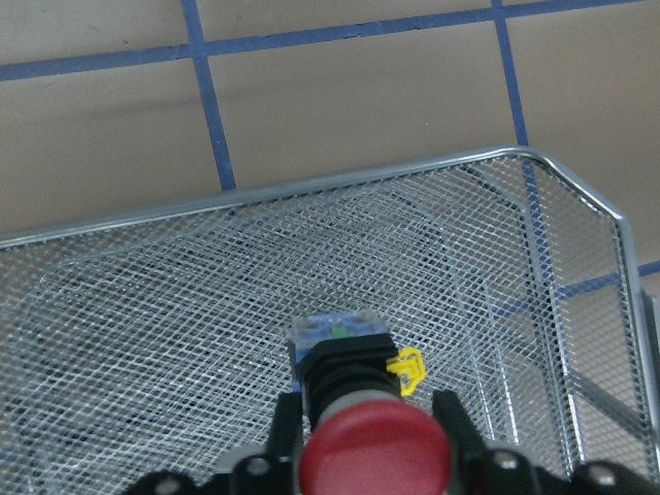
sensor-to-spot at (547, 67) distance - 39.3cm
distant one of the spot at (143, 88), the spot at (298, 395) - the spot at (143, 88)
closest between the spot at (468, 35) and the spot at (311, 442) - the spot at (311, 442)
